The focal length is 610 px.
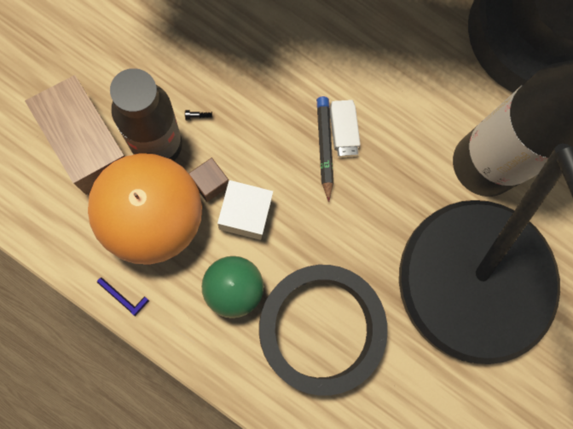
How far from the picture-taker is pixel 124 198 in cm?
42.2

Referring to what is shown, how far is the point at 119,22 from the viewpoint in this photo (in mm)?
529

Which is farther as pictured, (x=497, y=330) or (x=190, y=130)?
(x=190, y=130)

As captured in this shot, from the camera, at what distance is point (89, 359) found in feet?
4.36

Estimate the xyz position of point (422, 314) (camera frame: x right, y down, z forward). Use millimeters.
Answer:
(108, 80, 480)

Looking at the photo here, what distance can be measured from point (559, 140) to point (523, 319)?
0.549ft

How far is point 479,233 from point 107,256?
0.996 ft

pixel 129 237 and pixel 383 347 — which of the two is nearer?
pixel 129 237

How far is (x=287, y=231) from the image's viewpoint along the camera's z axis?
50.3 centimetres

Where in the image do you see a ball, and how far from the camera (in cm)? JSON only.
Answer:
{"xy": [232, 286], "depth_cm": 44.4}

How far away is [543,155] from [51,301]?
1.19m

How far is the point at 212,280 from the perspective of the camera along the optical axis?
0.45 metres

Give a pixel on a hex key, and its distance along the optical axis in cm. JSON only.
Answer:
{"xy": [123, 299], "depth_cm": 47.8}

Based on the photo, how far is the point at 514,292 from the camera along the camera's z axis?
48.9 centimetres

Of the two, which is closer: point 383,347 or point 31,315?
point 383,347

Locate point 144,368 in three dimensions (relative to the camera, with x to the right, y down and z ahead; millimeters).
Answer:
(-311, 339, 1333)

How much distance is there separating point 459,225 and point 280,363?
184 mm

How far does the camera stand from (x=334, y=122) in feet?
1.68

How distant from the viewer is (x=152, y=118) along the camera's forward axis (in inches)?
16.40

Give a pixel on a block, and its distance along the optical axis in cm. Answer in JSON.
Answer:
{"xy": [75, 131], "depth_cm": 46.6}
